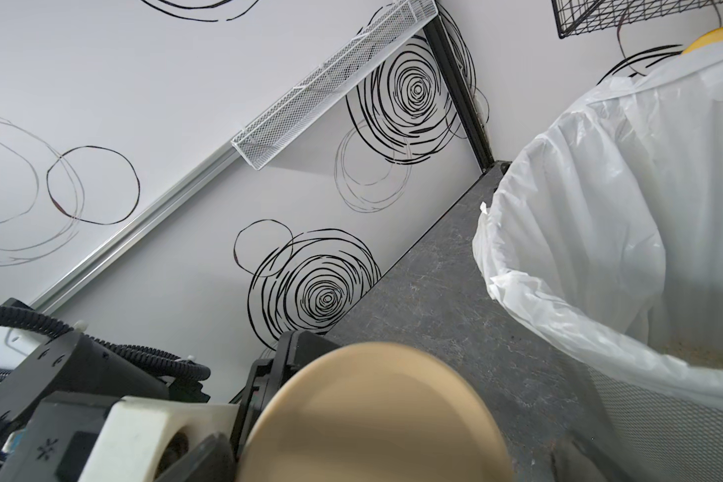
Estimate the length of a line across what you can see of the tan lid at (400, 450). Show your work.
Physical span ≈ 7.4 cm
Endpoints: (245, 450), (506, 450)
Apparent span = 506 − 245 = 261 px
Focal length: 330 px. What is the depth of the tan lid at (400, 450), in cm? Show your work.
Distance from the camera = focal length × physical span / apparent span = 330 × 7.4 / 261 = 9.4 cm
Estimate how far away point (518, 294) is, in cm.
19.6
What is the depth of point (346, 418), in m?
0.096
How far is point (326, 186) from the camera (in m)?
0.734
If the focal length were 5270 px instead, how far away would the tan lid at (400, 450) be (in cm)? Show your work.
Distance from the camera = focal length × physical span / apparent span = 5270 × 7.4 / 261 = 149.4 cm
